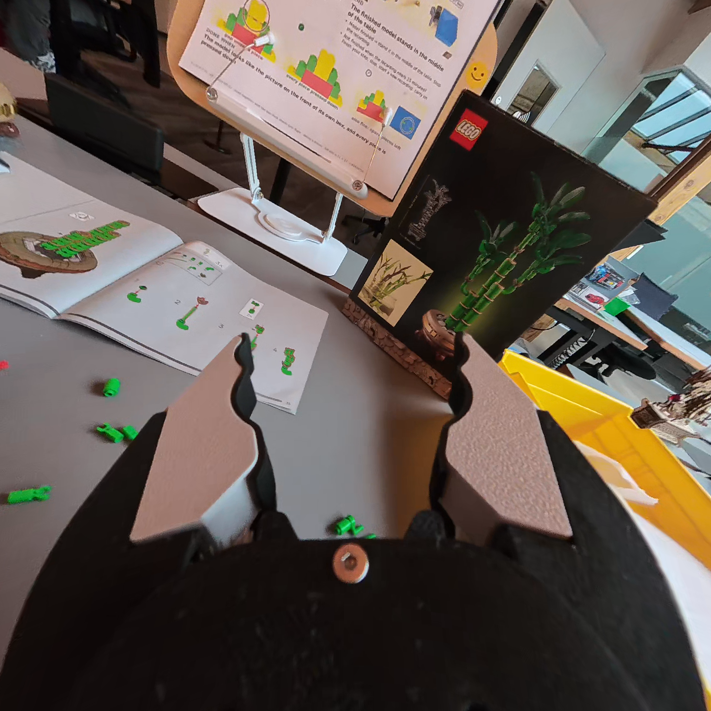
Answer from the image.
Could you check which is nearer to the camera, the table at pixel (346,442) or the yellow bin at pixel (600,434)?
The table.

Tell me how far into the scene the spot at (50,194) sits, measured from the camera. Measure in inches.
12.2 inches.

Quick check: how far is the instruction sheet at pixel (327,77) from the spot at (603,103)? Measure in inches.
187.6 inches.

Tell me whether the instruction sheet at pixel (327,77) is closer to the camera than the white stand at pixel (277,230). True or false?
True.

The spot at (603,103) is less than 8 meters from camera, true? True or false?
True.

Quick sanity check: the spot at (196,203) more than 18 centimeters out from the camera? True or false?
True.

